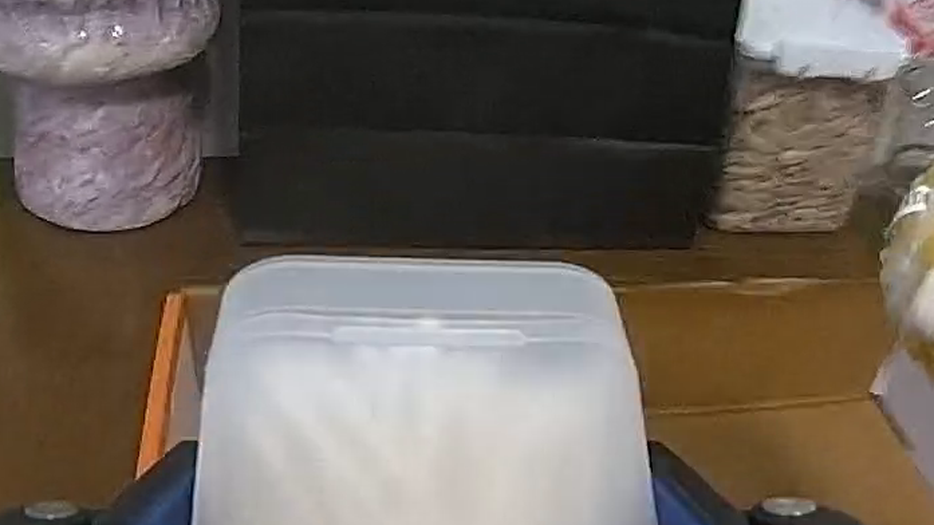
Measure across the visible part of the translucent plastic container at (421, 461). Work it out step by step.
Actual size ≈ 5.9 cm
Edge pixels: (193, 507), (653, 510)
Size in the image = sqrt((653 - 193)^2 + (510 - 507)^2) = 460 px
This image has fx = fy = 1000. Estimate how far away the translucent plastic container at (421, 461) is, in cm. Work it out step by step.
Distance = focal length * actual size / size in the image = 1000 * 5.9 / 460 = 12.8 cm
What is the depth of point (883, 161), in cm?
56.3
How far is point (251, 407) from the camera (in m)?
0.129
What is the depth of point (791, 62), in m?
0.511
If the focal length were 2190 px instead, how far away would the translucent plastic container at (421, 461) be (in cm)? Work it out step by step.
Distance = focal length * actual size / size in the image = 2190 * 5.9 / 460 = 28.1 cm
